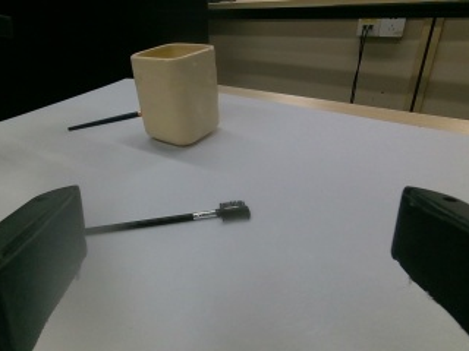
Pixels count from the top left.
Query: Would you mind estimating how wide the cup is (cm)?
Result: 9.7 cm
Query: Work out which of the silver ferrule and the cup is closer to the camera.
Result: the silver ferrule
